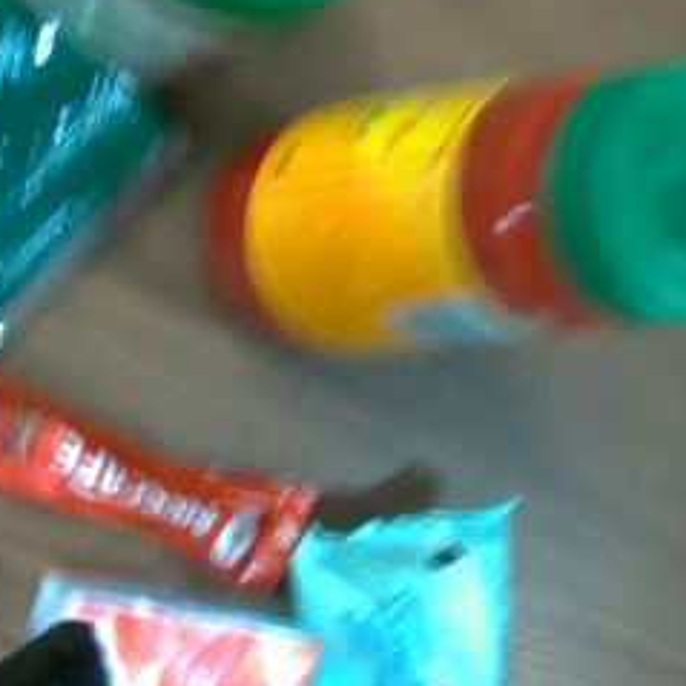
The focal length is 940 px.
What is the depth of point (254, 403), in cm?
26.9
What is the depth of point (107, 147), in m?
0.234
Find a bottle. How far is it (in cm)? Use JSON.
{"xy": [566, 202], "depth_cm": 14.5}
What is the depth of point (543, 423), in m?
0.327
